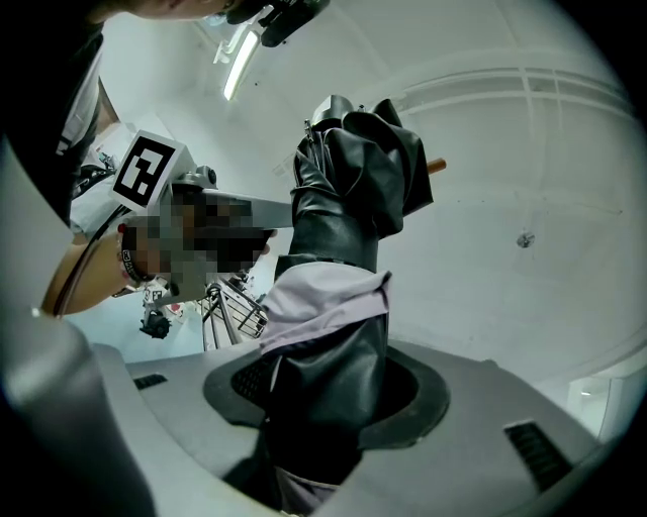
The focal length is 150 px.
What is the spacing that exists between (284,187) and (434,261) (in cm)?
358.2

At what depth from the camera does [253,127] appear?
2303 mm

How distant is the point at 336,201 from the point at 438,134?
2.13 metres

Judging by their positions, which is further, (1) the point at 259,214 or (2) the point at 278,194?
(2) the point at 278,194

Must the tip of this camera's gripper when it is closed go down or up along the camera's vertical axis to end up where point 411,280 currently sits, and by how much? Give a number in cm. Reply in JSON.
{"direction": "down", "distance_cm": 46.3}

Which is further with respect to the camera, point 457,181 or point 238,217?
point 457,181

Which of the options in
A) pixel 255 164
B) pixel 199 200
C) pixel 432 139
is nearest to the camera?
pixel 199 200

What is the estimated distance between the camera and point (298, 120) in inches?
73.28

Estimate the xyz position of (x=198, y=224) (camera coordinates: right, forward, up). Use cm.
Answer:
(-11.4, 11.4, 3.1)

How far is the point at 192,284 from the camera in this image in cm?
12.6

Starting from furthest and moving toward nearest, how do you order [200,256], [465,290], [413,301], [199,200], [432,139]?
[413,301]
[465,290]
[432,139]
[200,256]
[199,200]

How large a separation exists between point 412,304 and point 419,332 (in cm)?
165.1

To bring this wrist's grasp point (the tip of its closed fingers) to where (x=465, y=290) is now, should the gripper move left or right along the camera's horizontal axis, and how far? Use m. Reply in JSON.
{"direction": "right", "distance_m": 2.951}

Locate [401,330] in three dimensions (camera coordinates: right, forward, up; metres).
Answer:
(3.080, 5.391, -2.866)

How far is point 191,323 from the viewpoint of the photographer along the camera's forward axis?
94.9cm

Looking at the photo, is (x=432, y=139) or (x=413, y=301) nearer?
(x=432, y=139)

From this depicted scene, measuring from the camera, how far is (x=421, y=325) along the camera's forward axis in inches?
171.82

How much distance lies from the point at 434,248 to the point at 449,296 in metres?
1.52

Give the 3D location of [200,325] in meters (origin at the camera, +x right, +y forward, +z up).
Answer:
(-1.058, 1.034, -0.571)

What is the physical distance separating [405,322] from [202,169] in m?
6.11

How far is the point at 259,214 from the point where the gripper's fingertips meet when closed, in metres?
0.11

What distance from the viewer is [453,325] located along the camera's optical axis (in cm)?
331.5

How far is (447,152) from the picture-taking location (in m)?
1.26

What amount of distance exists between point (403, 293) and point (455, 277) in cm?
165.0

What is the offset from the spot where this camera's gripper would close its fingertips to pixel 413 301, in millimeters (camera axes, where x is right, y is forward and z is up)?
(2584, 3853, -1174)

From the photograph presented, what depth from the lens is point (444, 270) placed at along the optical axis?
257.3 cm

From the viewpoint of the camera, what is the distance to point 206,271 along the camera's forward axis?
0.14 metres
